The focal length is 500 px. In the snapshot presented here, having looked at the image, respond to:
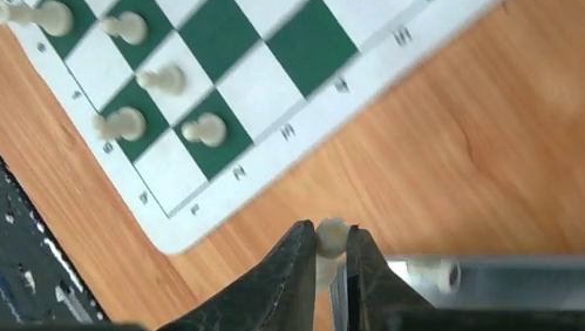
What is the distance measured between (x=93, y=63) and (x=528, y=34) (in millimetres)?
236

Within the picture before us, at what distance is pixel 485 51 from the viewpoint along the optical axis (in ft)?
0.688

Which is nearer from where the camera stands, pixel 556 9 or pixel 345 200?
pixel 556 9

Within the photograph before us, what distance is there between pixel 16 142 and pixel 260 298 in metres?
0.308

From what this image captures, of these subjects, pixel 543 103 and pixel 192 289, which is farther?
pixel 192 289

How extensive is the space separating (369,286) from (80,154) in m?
0.271

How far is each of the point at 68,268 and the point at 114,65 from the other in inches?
5.55

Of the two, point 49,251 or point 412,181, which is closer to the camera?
point 412,181

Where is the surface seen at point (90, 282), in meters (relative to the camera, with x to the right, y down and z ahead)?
(-0.128, 0.075, 0.338)

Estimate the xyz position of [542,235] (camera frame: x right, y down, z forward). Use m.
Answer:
(0.111, 0.031, 0.211)

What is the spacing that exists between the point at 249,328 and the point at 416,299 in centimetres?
3.0

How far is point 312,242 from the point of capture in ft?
0.451

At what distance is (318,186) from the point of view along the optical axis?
25.6 cm

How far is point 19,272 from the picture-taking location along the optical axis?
36.7cm

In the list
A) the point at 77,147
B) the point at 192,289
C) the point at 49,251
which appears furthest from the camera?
the point at 49,251

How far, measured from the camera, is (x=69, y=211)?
1.102 feet

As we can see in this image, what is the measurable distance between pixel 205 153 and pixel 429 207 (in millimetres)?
124

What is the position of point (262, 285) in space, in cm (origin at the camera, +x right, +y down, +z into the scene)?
(-0.6, 2.3, 9.9)

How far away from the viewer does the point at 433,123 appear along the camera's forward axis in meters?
0.225

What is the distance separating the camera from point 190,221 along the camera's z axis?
293mm

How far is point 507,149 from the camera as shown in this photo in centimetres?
21.2

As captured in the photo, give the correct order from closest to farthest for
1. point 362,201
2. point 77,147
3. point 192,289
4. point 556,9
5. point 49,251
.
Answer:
point 556,9 → point 362,201 → point 192,289 → point 77,147 → point 49,251

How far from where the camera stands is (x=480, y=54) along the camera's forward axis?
8.30 inches
